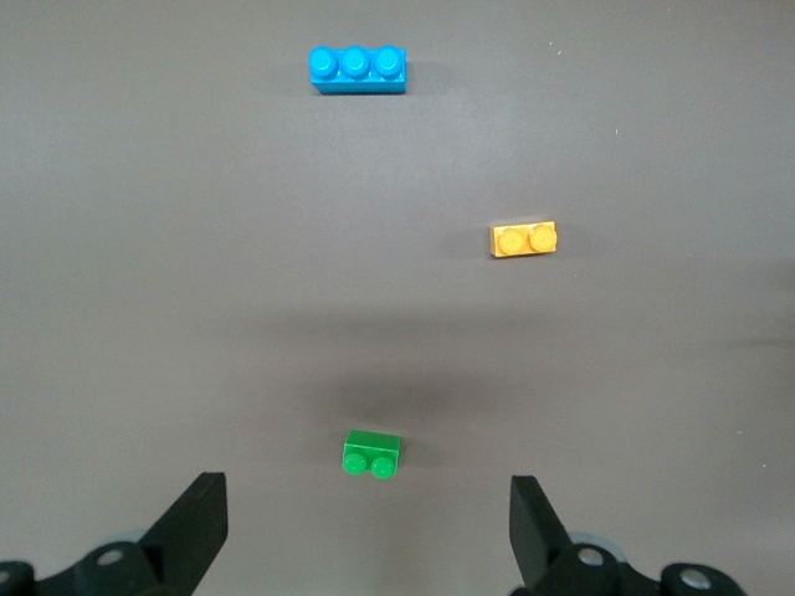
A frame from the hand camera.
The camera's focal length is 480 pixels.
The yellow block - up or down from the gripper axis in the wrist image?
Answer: Up
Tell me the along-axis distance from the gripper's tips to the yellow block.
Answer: 0.331 m
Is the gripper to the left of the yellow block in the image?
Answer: Yes
